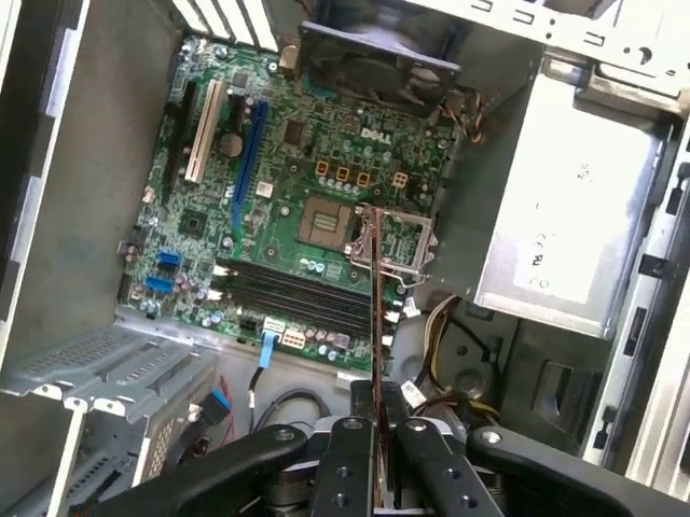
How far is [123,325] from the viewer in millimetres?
381

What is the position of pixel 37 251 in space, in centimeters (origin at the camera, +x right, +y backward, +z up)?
(-19.0, -25.9, 0.7)

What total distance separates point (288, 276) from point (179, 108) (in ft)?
0.559

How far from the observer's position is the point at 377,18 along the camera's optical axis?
8.92 inches

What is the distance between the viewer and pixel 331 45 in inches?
9.51

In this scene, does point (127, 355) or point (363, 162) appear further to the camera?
point (363, 162)

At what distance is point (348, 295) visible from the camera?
14.55 inches

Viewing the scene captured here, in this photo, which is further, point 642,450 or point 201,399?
point 201,399

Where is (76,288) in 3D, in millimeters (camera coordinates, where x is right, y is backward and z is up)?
(-198, -310, -18)

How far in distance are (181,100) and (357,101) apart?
150mm

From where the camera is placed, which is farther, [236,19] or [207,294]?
[207,294]

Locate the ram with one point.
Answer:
[374,307]

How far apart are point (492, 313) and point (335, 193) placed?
17.9 centimetres

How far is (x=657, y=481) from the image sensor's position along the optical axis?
223 mm

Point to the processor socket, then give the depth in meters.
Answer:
[329, 221], 0.370 meters

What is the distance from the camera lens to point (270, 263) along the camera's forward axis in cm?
37.2

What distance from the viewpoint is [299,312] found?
1.213 feet

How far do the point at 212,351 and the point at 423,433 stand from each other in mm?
312

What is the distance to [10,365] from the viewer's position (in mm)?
251
